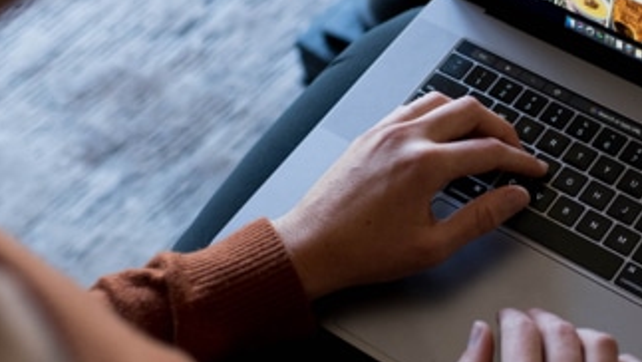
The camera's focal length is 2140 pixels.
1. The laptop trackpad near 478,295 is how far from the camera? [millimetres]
1243
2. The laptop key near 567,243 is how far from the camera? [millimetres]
1261
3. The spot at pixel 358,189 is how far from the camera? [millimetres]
1245
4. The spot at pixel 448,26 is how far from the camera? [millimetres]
1370
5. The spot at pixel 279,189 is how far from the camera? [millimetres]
1303
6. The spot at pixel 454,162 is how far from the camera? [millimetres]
1255
